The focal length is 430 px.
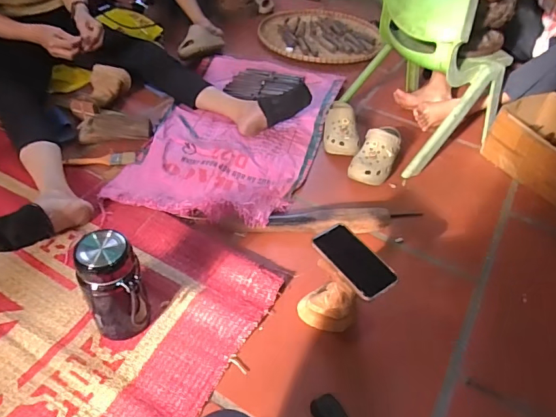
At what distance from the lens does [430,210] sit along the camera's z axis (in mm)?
1073

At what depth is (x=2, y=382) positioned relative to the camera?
725mm

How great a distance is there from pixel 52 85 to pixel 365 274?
1.154 m

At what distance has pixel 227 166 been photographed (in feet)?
3.681

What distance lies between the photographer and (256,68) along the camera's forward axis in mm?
1485

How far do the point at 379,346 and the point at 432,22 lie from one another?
72.3 centimetres

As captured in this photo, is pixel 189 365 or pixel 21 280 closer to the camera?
pixel 189 365

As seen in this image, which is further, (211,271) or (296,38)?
(296,38)

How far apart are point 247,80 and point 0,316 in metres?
0.976

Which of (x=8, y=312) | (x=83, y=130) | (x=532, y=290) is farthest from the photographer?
(x=83, y=130)

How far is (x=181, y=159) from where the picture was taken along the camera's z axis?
1129 mm

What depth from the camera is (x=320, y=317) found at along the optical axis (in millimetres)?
817

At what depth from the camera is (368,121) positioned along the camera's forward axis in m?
1.353

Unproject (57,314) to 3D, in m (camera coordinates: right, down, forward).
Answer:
(-0.415, 0.200, 0.810)

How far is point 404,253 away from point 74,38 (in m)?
1.008

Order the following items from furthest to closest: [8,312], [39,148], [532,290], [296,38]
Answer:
[296,38], [39,148], [532,290], [8,312]

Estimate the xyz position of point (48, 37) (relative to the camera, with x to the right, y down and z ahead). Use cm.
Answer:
(-60.1, -44.7, 113.8)

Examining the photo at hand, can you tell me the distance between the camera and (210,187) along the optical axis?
107.1 cm

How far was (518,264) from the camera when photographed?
3.140 ft

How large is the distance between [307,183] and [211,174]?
246 millimetres

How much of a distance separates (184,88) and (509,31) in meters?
1.044

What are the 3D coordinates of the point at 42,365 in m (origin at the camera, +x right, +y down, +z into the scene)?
(-0.411, 0.274, 0.747)

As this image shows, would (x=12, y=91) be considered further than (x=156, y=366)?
Yes
